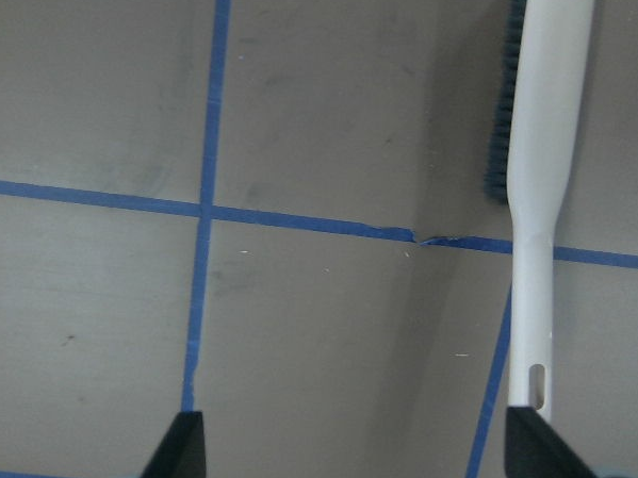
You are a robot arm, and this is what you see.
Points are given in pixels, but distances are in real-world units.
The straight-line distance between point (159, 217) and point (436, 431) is 27.7 cm.
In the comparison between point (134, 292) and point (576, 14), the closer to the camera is point (576, 14).
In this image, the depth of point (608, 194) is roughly 36.1 cm.
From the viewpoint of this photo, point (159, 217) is 35.9 cm away.
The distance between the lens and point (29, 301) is 37.1 cm.
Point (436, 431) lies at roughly 40.2 cm from the camera.
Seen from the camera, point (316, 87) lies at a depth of 34.1 cm.
